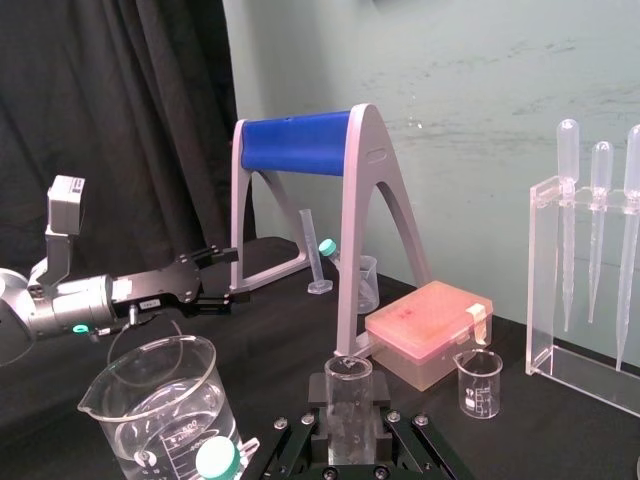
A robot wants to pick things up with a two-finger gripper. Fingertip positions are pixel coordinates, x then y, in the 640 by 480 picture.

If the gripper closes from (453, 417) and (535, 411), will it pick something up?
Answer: No

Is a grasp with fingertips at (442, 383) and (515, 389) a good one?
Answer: Yes

